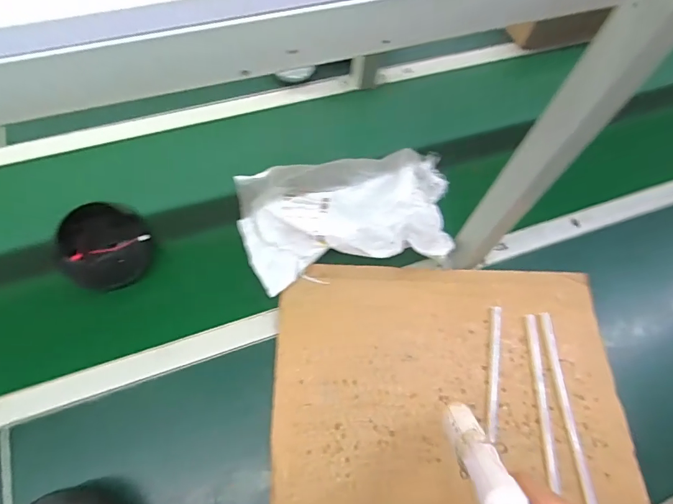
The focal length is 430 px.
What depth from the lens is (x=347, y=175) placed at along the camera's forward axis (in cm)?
68.6

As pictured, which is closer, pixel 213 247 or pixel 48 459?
pixel 48 459

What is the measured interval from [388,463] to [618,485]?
315mm

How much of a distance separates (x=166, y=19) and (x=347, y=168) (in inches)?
18.51

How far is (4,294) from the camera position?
697mm

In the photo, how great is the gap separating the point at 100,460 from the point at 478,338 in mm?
560

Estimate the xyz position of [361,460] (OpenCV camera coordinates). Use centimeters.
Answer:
(3.4, 27.9, 57.0)

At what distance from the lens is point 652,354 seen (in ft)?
2.27

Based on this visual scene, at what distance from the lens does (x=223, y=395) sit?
0.64m

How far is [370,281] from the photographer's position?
0.68m

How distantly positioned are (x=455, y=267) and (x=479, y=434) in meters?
0.31

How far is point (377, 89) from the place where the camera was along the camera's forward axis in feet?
2.99

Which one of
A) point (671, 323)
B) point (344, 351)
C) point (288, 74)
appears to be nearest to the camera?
point (344, 351)

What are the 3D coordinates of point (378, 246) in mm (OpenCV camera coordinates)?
(66, -9, 667)

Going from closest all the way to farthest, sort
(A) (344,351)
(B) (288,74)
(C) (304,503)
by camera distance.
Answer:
(C) (304,503) → (A) (344,351) → (B) (288,74)

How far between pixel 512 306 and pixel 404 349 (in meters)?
0.19

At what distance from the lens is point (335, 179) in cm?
68.5

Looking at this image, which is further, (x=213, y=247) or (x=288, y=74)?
(x=288, y=74)

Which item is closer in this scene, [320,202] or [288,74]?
[320,202]

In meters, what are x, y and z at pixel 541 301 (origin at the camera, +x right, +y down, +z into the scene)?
(0.328, 0.079, 0.683)

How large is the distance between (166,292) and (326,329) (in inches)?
12.18

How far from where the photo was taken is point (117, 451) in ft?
1.93

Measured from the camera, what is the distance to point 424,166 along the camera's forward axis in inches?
27.52
